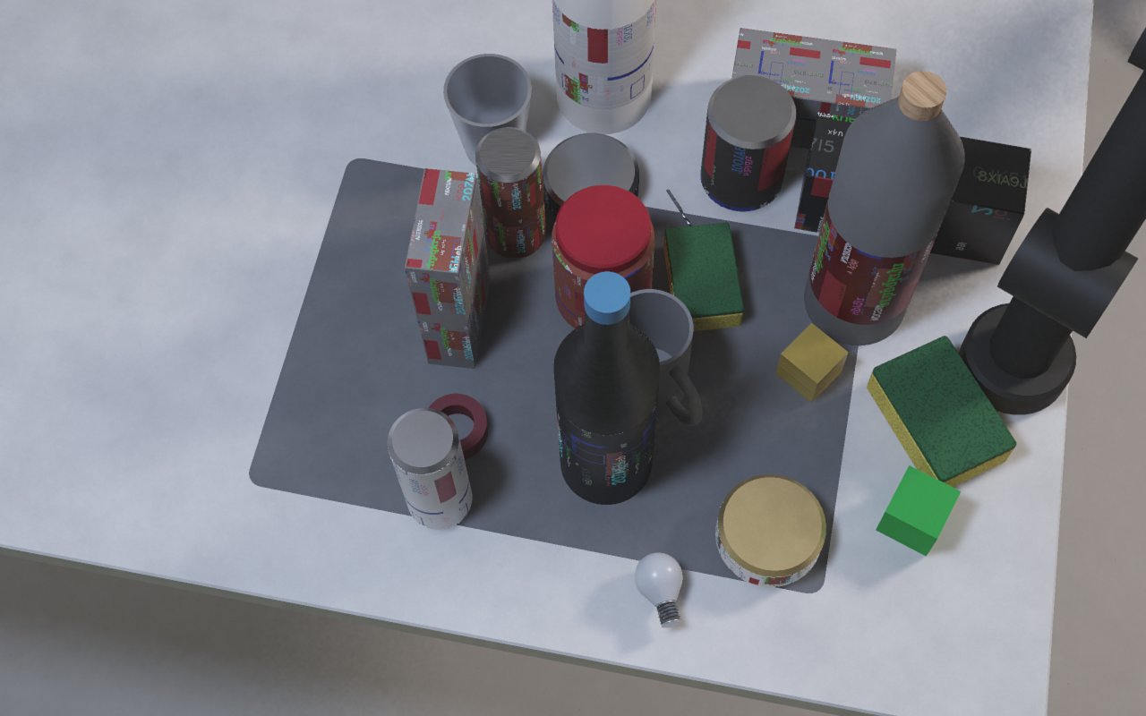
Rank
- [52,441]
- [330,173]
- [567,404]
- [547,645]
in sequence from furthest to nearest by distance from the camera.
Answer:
[330,173] > [52,441] > [547,645] > [567,404]

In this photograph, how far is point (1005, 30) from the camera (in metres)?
1.422

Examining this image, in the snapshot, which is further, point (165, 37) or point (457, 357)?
point (165, 37)

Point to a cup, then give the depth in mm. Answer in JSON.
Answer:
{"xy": [486, 98], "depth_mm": 1356}

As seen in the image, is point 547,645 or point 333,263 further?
point 333,263

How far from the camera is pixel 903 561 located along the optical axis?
1204mm

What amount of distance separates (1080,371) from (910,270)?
1.154m

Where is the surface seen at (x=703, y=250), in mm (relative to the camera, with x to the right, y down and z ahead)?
(111, -92, 1290)

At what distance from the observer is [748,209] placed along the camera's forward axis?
1.336 m

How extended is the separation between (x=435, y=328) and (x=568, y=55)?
26.9 cm

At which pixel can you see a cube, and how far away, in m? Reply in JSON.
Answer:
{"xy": [918, 510], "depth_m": 1.175}

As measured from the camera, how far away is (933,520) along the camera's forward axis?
1.172 metres

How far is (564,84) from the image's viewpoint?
1341 mm

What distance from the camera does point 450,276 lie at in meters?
1.132

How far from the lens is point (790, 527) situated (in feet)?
3.873

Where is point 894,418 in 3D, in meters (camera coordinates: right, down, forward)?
(0.263, 0.049, 1.234)

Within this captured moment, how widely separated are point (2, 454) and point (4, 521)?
6.0 cm

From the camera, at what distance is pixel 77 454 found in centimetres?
125.6

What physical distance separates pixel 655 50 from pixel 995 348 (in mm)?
432
